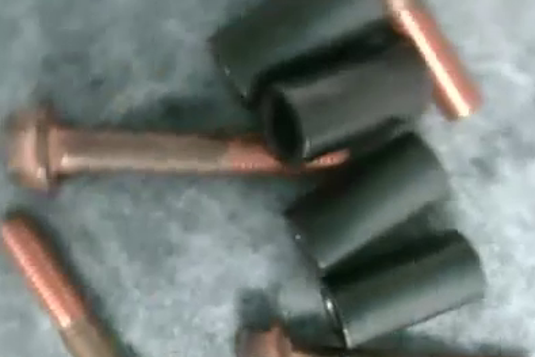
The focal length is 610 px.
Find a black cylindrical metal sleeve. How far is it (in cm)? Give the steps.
Location: (386, 300)
Opposite edges: (332, 317), (479, 260)
Apparent span = √((479 - 332)² + (317 - 260)²) = 158 px
Real span ≈ 3.4 cm
Depth = focal length × real span / apparent span = 610 × 3.4 / 158 = 13.1 cm
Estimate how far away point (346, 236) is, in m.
0.132
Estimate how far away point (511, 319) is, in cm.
15.0
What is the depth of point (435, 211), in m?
0.145
